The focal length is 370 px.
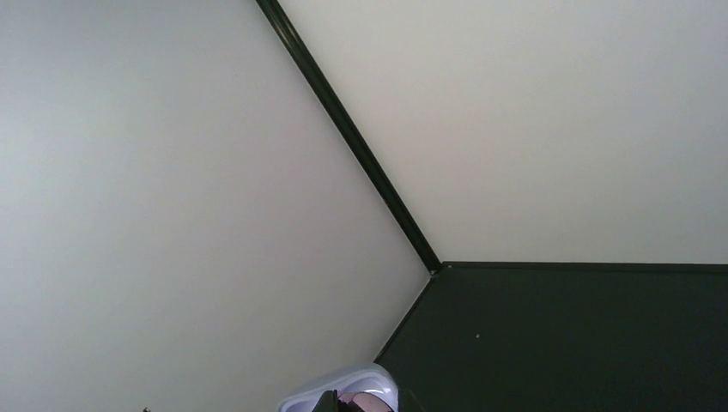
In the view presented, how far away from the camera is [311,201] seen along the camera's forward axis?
79.5 centimetres

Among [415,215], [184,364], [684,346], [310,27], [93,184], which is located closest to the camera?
[684,346]

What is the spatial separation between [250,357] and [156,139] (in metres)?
0.420

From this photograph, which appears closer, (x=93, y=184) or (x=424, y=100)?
(x=93, y=184)

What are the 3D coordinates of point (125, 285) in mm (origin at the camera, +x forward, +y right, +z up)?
(579, -368, -123)

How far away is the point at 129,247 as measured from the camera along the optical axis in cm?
58.7

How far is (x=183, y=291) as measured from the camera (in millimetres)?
627

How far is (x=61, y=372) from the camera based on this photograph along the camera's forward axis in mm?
521

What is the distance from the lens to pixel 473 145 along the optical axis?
681 mm

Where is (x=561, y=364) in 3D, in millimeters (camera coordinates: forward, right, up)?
(550, 301, -235)

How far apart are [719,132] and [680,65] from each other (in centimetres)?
9.8

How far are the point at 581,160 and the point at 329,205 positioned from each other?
1.595 ft

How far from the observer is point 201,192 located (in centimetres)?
66.3

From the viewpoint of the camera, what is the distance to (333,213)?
82.6 cm

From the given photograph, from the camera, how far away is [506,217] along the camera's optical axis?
2.417ft

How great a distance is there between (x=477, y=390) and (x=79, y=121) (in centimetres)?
75.4

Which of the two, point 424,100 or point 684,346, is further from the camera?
point 424,100

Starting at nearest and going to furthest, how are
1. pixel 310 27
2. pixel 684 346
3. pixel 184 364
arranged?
pixel 684 346, pixel 184 364, pixel 310 27

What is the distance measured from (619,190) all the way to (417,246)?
1.566 feet

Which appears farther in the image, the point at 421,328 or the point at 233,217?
the point at 421,328

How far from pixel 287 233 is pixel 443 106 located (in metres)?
0.388

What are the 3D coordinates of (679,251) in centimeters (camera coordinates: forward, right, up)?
(56.7, 49.4, -6.9)

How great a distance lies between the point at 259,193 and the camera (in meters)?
0.728
